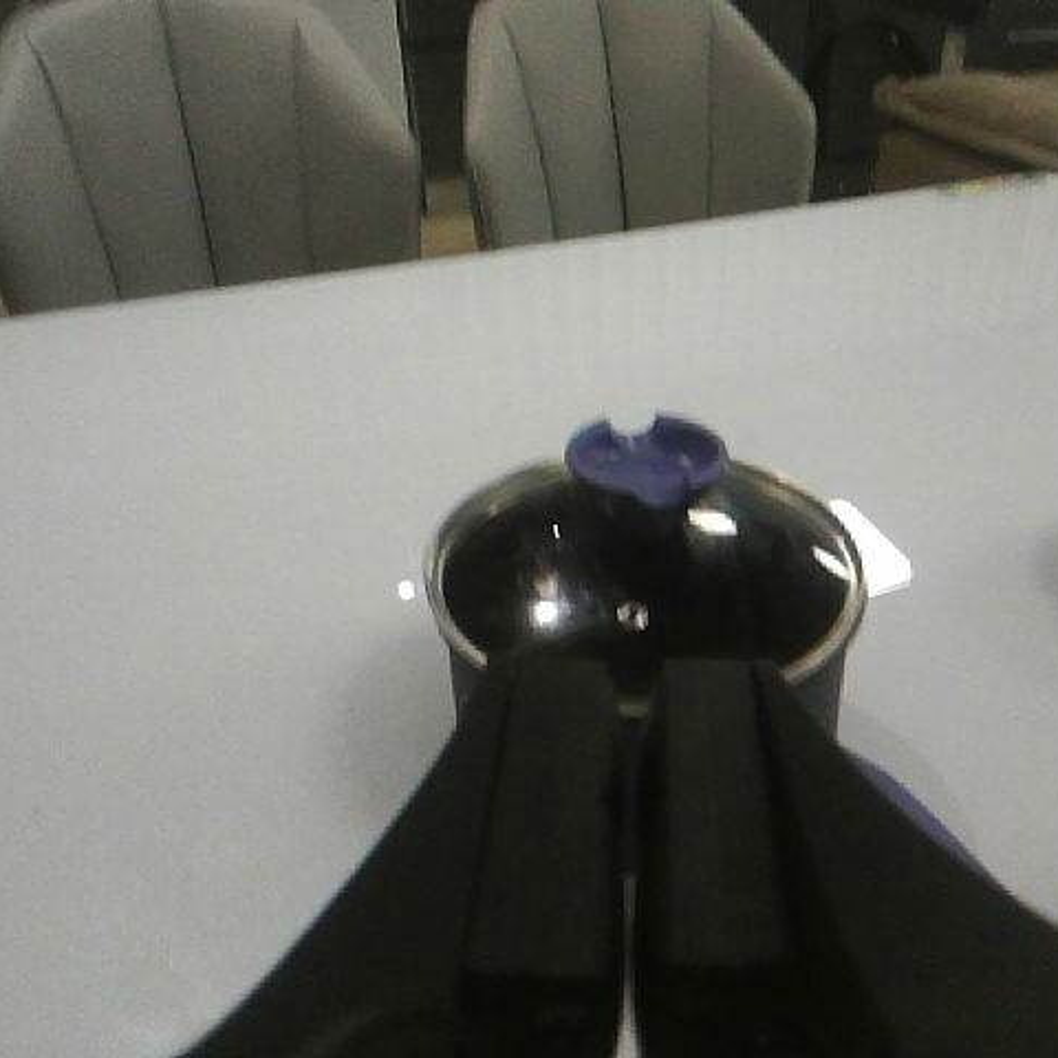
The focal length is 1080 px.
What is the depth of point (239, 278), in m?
1.321
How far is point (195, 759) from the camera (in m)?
0.457
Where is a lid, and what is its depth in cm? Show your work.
Pixel: (525, 563)
Opposite edges: (426, 573), (850, 539)
Span in pixels = √((850 − 426)² + (573 − 539)²) = 425 px
Physical span ≈ 16.7 cm
Distance from the camera = focal length × physical span / span in pixels = 1080 × 16.7 / 425 = 42.4 cm
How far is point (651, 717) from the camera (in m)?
0.108
